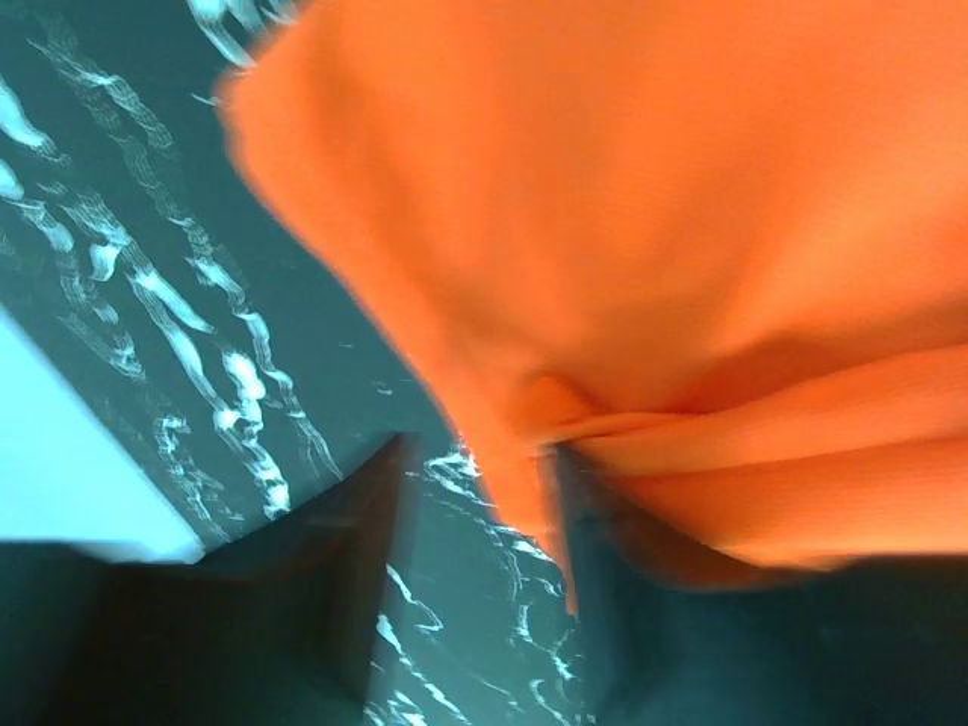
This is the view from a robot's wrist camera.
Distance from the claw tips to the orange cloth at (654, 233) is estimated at 6.8 cm.
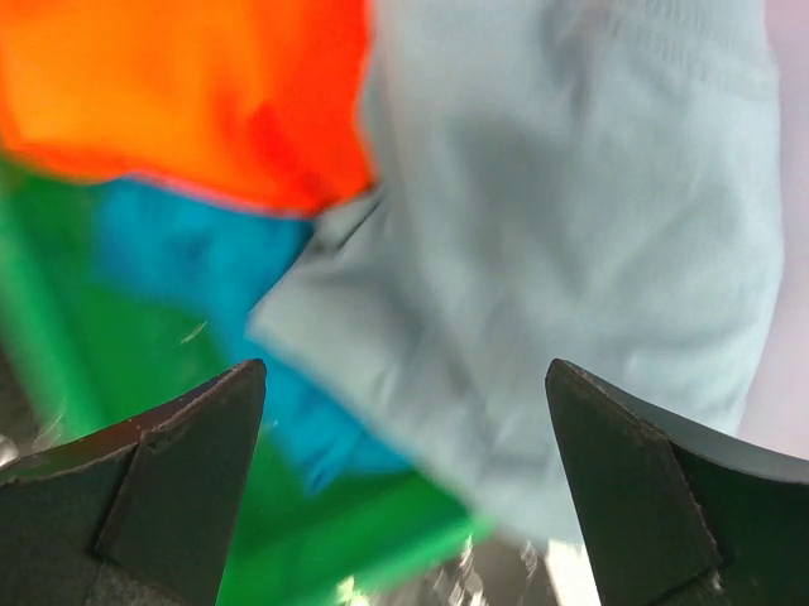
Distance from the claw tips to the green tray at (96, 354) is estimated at 14.3 cm.
